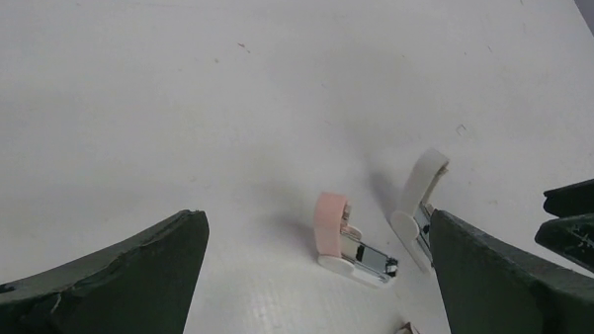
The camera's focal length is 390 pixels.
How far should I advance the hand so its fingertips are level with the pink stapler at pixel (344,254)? About 1.7 in
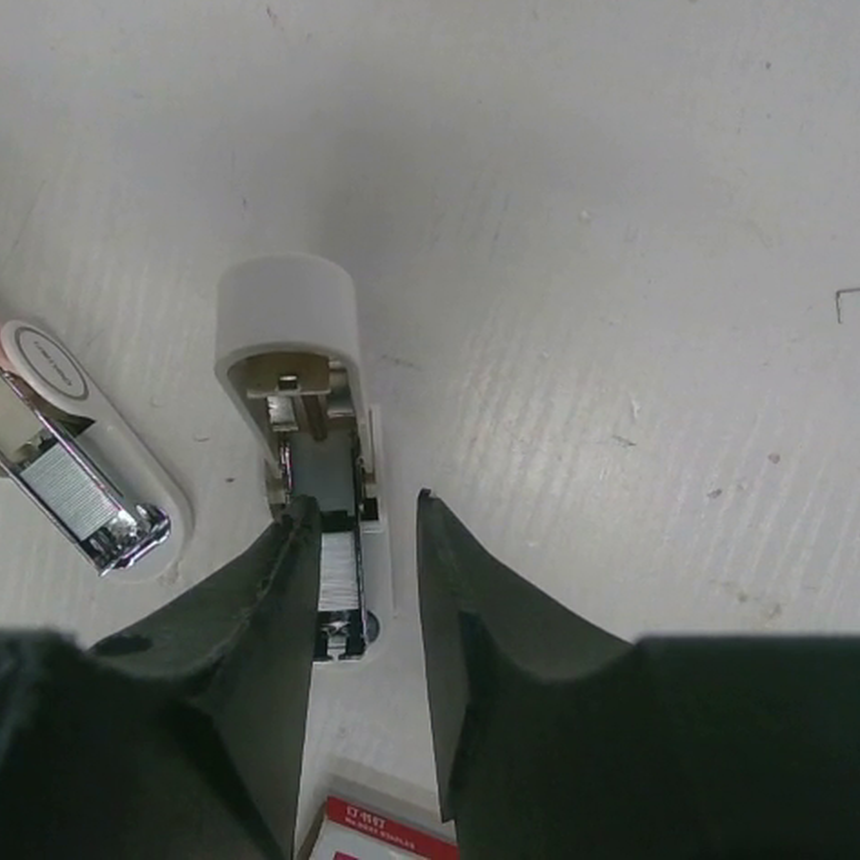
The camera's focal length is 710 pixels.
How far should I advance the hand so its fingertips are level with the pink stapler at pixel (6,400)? About 0.8 in
